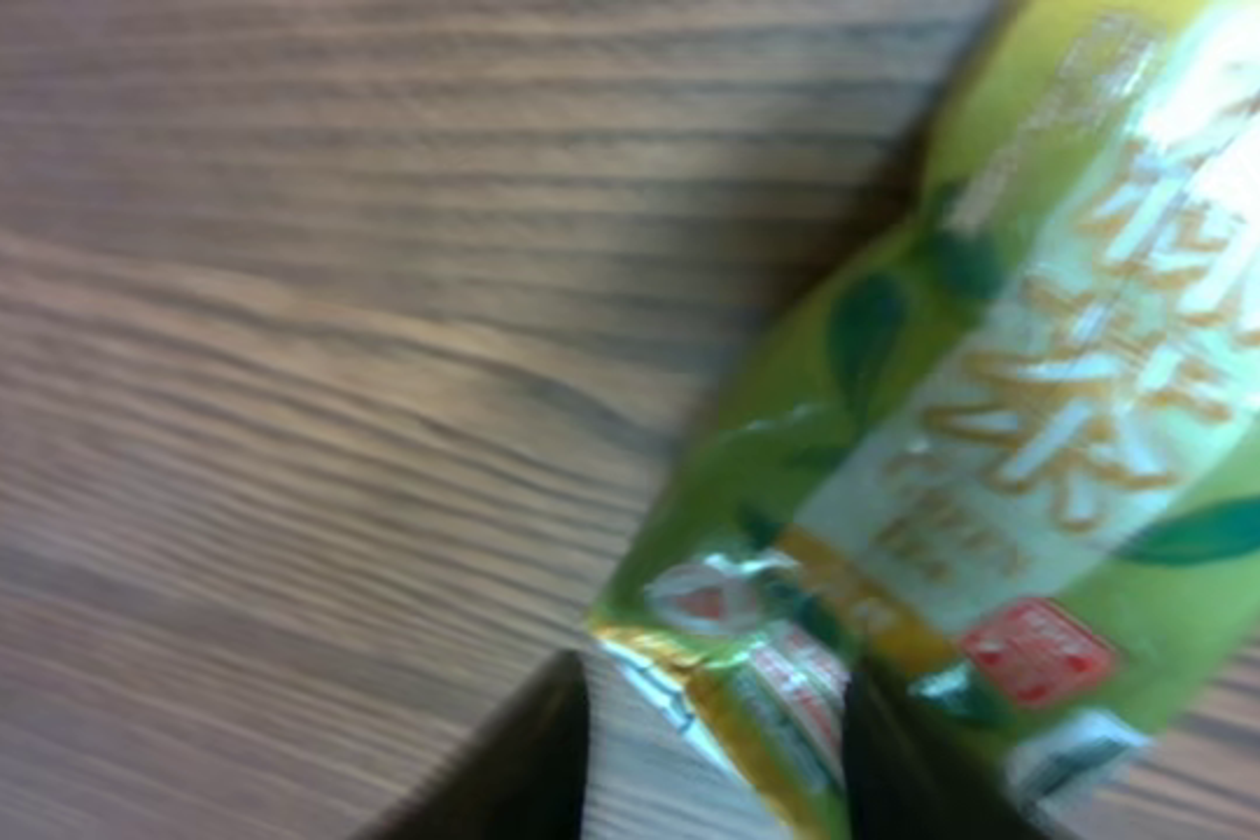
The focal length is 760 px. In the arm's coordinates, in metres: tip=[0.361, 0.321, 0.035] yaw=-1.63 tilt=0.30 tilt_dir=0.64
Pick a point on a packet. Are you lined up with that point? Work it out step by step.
Packet: at (1058, 435)
Going straight down, the gripper lands at: (713, 687)
Offset right in the picture ≈ 0.038 m
Offset up in the picture ≈ 0.034 m
Picture right, in the arm's axes = (cos(yaw), sin(yaw)) = (cos(-1.63), sin(-1.63)) = (-0.059, -0.998)
Picture up, in the arm's axes = (-sin(yaw), cos(yaw)) = (0.998, -0.059)
Move = offset right × picture right + offset up × picture up = 0.038 × (-0.059, -0.998) + 0.034 × (0.998, -0.059) = (0.032, -0.040) m
Goal = tip + move = (0.361, 0.321) + (0.032, -0.040) = (0.393, 0.281) m
Length of the move = √(0.032² + (-0.040)²) = 0.051 m
Lined up (within 0.02 m)? 0.051 ≥ 0.02, so no
